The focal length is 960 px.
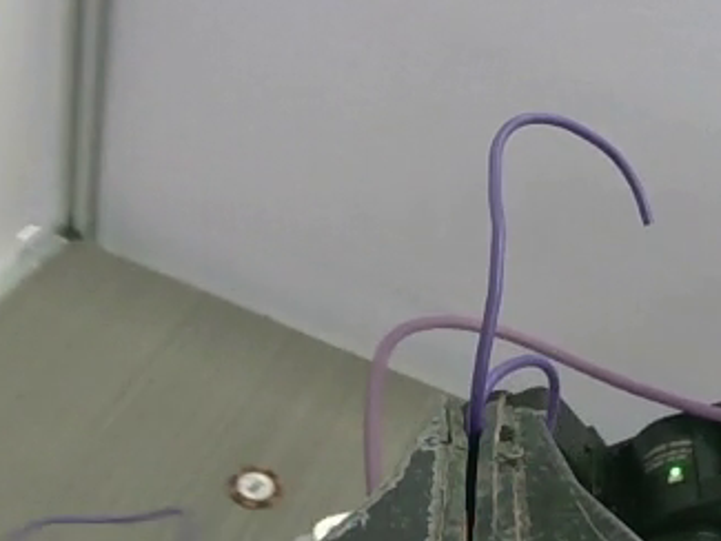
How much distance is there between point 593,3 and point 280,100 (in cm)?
28.9

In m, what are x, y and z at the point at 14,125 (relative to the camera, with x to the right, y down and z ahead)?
(-0.288, -0.122, 0.865)

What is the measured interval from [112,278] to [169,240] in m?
0.075

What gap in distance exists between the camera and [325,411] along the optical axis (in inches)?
33.47

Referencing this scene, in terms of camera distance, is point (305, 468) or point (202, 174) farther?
point (202, 174)

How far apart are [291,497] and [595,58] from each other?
0.422m

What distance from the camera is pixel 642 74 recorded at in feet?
2.408

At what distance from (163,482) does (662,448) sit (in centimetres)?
42.3

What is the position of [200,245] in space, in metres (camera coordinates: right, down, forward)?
(-0.153, -0.025, 0.977)

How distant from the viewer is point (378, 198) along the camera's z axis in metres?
0.877

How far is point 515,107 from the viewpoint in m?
0.786

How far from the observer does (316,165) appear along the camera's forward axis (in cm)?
88.3

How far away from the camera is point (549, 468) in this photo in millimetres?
109

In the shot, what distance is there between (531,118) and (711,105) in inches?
5.60

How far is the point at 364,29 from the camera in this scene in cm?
80.1

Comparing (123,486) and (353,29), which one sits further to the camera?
(353,29)

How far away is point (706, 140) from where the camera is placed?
741mm

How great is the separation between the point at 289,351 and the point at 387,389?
0.096 meters

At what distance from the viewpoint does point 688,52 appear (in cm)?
71.3

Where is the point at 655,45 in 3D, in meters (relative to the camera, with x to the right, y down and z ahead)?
(0.228, -0.174, 0.720)

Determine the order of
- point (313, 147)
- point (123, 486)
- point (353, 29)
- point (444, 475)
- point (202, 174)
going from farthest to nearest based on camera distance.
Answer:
point (202, 174) → point (313, 147) → point (353, 29) → point (123, 486) → point (444, 475)

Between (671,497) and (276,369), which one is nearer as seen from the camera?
(671,497)

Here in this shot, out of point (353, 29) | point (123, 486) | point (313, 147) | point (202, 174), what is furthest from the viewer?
point (202, 174)
